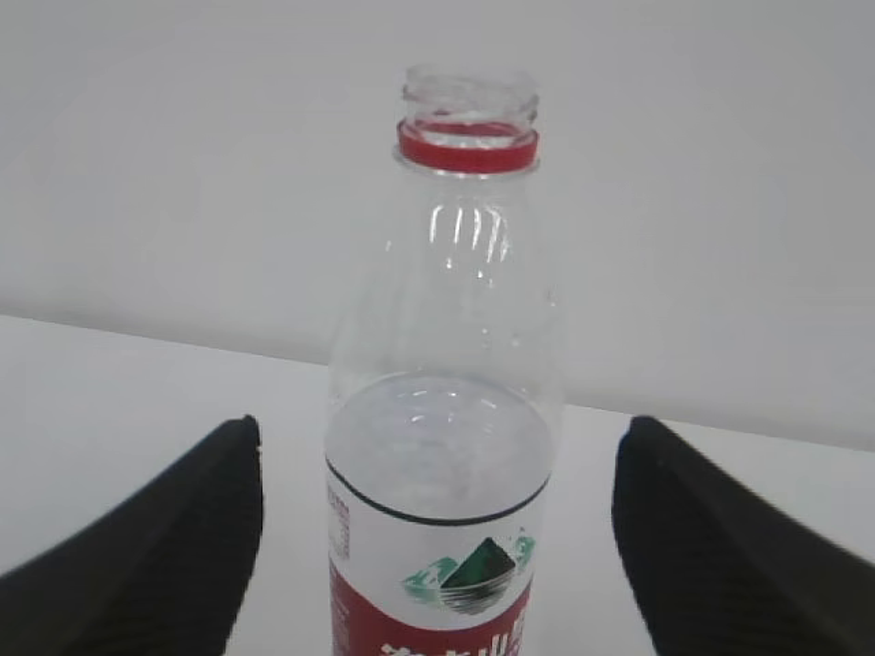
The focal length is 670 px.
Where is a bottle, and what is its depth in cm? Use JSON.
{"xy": [445, 453], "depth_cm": 16.0}
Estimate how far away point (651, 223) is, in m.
0.385
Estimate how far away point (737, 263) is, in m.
0.388
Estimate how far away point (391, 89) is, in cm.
37.5
